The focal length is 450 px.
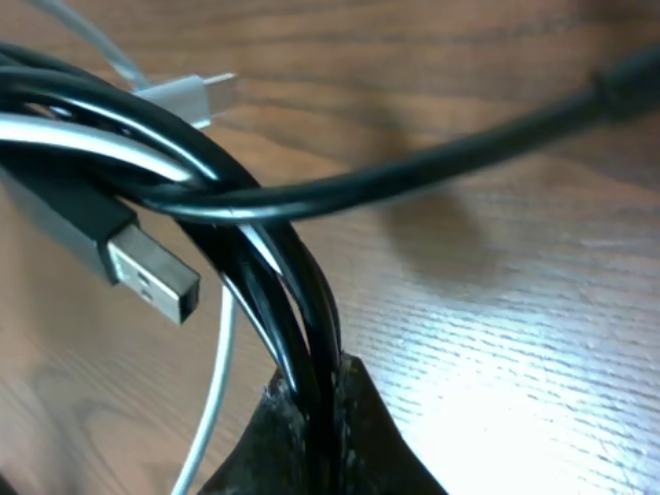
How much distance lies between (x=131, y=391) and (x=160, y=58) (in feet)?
0.745

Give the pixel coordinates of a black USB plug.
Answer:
[149, 275]

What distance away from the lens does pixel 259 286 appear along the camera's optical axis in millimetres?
81

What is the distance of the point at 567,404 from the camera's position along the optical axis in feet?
0.501

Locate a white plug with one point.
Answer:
(197, 94)

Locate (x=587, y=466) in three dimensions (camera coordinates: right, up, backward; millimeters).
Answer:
(85, -73, -151)

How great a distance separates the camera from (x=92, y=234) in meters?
0.084

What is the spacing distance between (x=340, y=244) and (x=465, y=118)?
0.236 ft

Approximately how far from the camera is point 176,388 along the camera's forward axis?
11.09 inches

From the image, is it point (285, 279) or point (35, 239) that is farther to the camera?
point (35, 239)

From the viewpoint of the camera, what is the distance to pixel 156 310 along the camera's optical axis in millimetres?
284

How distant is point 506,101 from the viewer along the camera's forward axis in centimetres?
15.1

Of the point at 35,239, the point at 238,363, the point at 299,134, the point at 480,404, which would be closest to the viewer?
the point at 480,404

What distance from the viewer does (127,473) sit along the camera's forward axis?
1.100 feet

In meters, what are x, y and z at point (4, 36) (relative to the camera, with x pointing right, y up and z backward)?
(-0.278, 0.181, -0.364)

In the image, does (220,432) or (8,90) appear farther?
(220,432)

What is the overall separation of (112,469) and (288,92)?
0.327m

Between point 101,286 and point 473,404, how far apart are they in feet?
0.884

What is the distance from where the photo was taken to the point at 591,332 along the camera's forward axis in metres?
0.146
